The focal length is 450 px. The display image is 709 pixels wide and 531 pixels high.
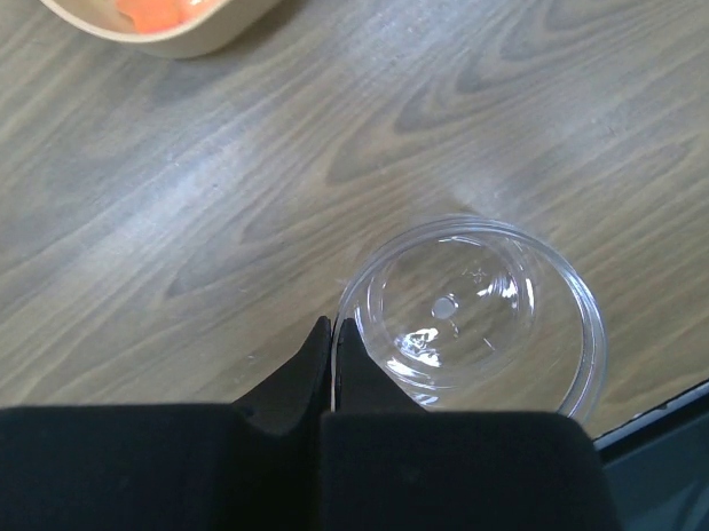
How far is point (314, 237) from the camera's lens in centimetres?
19.9

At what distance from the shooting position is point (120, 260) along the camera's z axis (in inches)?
7.86

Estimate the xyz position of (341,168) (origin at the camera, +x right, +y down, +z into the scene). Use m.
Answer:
(-0.005, -0.041, 0.191)

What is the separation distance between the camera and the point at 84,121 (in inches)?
7.24

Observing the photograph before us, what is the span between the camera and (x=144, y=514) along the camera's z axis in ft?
0.094

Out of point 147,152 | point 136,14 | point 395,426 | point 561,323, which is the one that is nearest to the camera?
point 395,426

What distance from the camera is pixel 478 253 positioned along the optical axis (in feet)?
0.653

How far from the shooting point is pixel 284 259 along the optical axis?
201 millimetres

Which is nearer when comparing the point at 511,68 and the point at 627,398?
the point at 511,68

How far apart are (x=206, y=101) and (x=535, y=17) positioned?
0.135m

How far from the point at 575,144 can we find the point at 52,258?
0.234 meters

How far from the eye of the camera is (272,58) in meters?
0.179

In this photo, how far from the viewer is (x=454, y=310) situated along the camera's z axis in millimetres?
205

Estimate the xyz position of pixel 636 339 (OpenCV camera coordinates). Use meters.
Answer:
(0.137, 0.036, 0.215)

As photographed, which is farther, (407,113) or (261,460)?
(407,113)

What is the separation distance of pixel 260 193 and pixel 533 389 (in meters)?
0.160

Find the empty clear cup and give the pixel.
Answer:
[473,308]

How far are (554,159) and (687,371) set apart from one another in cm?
13.0
